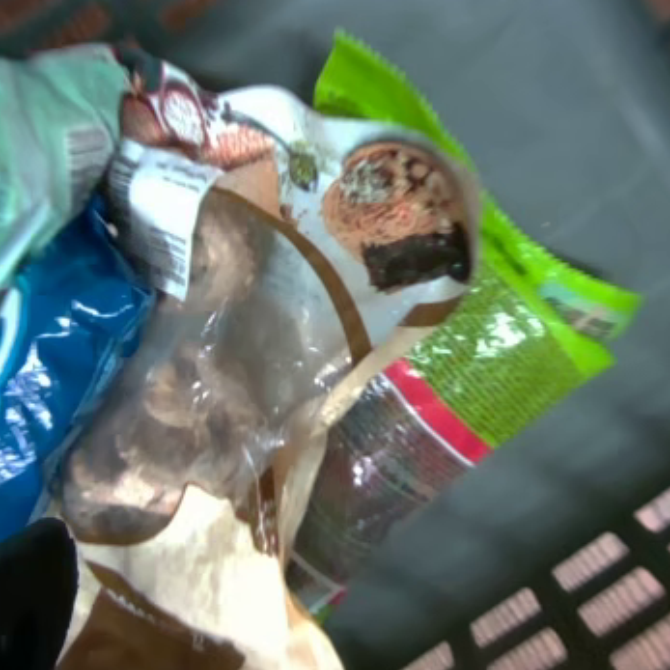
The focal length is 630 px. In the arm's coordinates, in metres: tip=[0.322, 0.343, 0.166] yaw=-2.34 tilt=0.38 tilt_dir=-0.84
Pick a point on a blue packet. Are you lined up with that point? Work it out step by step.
Blue packet: pixel (58, 342)
Spot straight below the gripper: (359, 410)
Gap right in the image: about -0.089 m
Gap up in the image: about 0.024 m
Image right, in the arm's axes = (cos(yaw), sin(yaw)) = (cos(-2.34), sin(-2.34)) = (-0.696, -0.718)
Image up, in the arm's axes = (-sin(yaw), cos(yaw)) = (0.718, -0.696)
Move = gap right * image right + gap up * image up = -0.089 * (-0.696, -0.718) + 0.024 * (0.718, -0.696) = (0.079, 0.047) m
Target = tip + move = (0.322, 0.343) + (0.079, 0.047) = (0.401, 0.390) m
Length of the move = sqrt(0.079^2 + 0.047^2) = 0.092 m
Lined up (within 0.02 m)? 0.092 >= 0.02, so no
